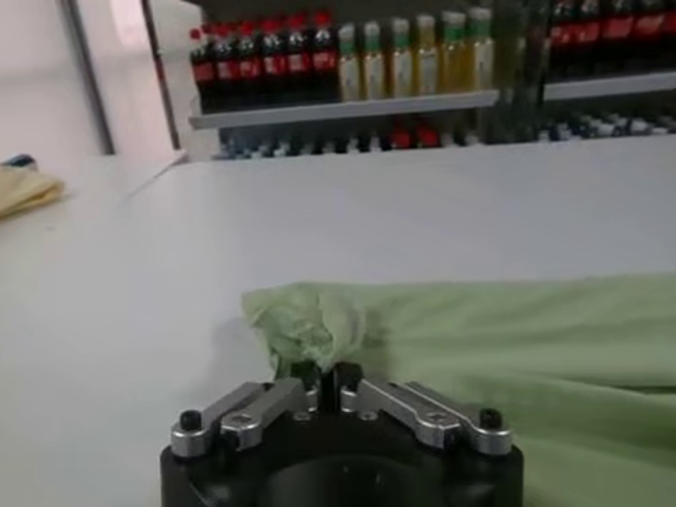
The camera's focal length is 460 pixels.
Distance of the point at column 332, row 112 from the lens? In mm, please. Approx. 1314 millimetres
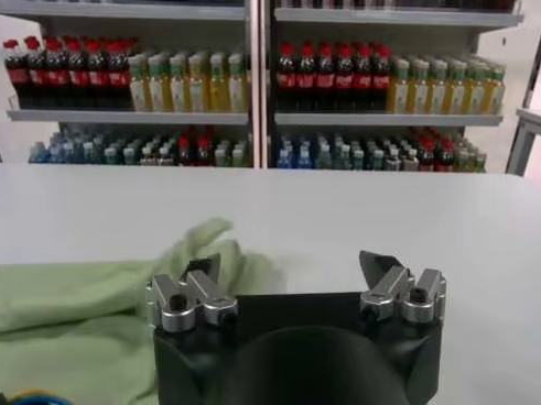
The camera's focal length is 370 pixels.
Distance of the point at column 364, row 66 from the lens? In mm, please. Approx. 1322 millimetres
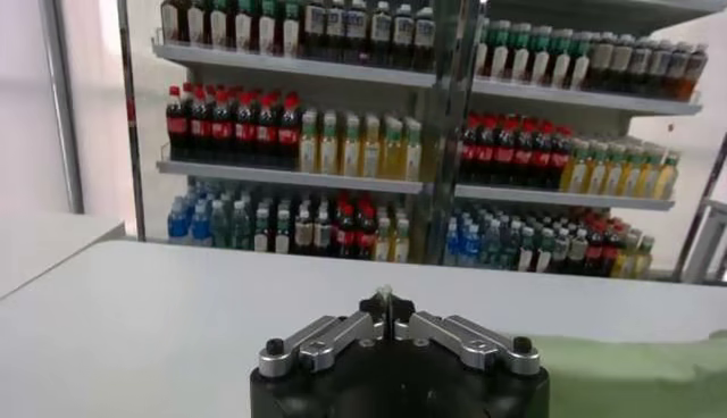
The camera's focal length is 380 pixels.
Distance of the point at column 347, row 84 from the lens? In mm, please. Approx. 1482 millimetres
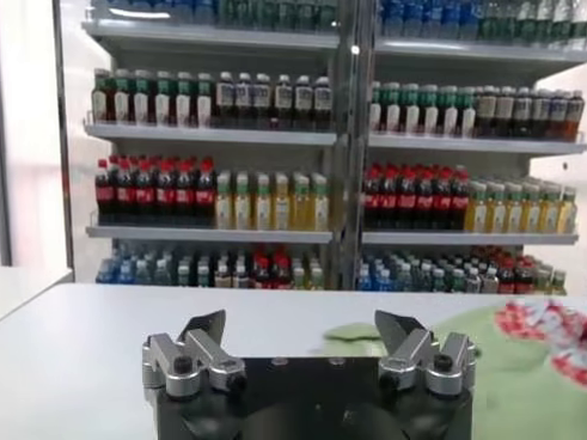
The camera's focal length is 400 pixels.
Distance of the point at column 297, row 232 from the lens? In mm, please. Approx. 1451 millimetres
